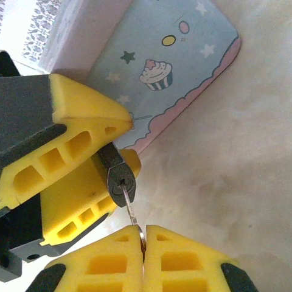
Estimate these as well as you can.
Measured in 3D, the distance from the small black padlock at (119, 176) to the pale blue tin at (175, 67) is 0.061 metres.
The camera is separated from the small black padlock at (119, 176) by 0.108 metres.
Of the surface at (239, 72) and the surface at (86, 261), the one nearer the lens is the surface at (86, 261).
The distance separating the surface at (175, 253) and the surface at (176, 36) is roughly 0.091 metres.
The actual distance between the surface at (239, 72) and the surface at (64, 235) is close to 0.116 metres.
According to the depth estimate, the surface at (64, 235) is 0.114 metres from the camera.
